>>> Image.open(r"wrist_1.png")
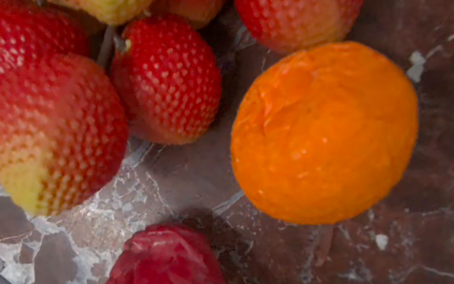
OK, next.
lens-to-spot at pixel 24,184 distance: 7.5 centimetres
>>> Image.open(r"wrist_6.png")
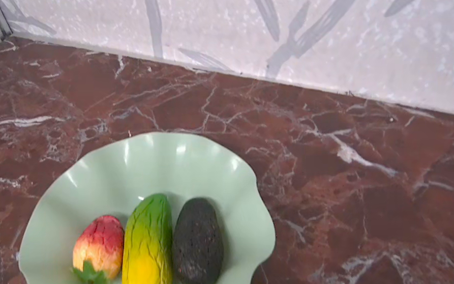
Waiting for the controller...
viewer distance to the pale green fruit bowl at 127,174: 37.4 centimetres
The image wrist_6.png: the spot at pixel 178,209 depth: 37.1 centimetres
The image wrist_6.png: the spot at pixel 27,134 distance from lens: 48.0 centimetres
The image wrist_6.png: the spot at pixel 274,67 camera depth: 55.8 centimetres
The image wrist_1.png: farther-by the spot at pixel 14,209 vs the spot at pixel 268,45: 2.8 centimetres
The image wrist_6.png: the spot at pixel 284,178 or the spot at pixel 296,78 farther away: The spot at pixel 296,78
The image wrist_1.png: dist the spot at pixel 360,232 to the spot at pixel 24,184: 10.8 centimetres
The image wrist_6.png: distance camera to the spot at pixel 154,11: 57.5 centimetres
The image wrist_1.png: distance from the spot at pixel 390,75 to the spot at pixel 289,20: 2.9 centimetres
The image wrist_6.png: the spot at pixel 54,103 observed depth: 52.6 centimetres
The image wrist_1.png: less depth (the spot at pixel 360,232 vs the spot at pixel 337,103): The spot at pixel 337,103
